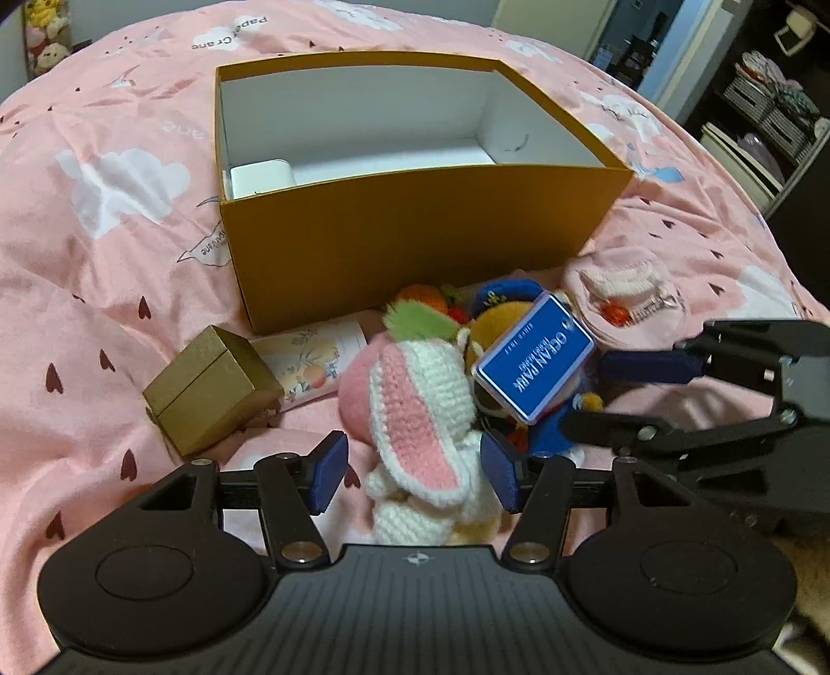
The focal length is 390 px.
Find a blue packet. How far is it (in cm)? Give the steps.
Position in the image: (534, 359)
Endpoints: (507, 331), (564, 385)
Apparent size = sqrt((564 - 507)**2 + (385 - 331)**2) = 79 px
Real size ~ 3.9 cm
Distance = focal length * real size / apparent size = 390 * 3.9 / 79 = 19.3 cm
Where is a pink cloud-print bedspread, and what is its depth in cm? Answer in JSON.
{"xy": [116, 258], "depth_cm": 21.6}
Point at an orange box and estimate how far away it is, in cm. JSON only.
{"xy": [468, 190], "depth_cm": 21.2}
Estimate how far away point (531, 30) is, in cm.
173.3
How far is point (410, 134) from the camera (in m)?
0.399
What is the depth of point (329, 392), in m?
0.244
